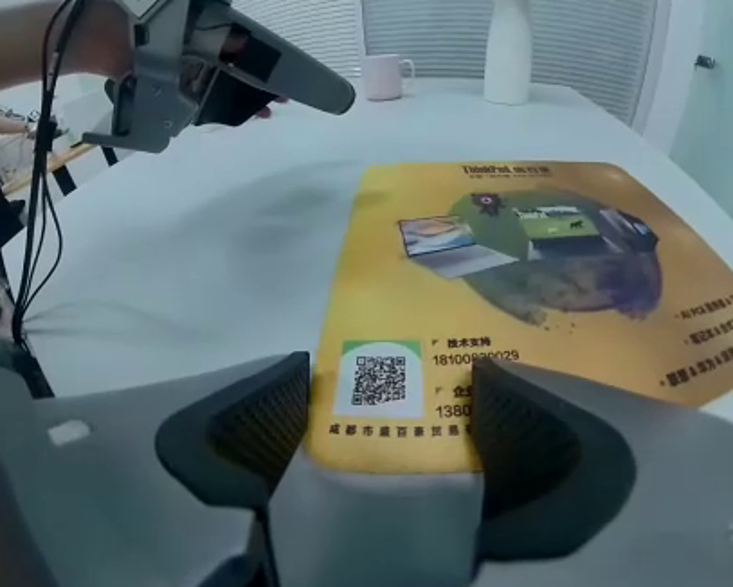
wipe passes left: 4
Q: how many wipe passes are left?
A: 4 passes
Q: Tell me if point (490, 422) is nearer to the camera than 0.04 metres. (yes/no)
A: No.
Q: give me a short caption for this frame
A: Gripper over a printed yellow mat
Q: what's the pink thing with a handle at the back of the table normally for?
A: Drinking hot drinks
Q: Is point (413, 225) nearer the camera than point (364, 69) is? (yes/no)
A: Yes.
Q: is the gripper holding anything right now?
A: No, nothing is clearly held; the jaws are open over the table.
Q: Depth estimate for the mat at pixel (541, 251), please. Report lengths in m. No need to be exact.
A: Roughly 0.15 metres from the viewpoint.
